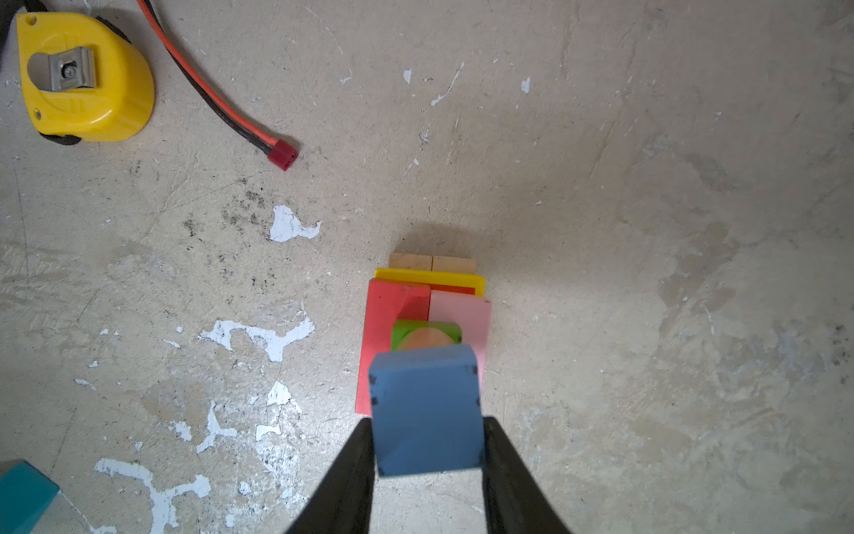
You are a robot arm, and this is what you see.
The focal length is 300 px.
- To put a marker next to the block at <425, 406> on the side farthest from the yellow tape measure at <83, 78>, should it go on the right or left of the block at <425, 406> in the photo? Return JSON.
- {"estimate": "right"}
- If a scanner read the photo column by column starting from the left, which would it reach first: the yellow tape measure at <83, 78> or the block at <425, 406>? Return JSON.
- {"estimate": "the yellow tape measure"}
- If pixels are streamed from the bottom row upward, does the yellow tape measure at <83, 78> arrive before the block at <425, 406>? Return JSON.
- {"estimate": "no"}
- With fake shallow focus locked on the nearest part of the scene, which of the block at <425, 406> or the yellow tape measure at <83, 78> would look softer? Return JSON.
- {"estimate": "the yellow tape measure"}
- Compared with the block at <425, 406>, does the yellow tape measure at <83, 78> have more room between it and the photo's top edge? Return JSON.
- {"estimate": "no"}
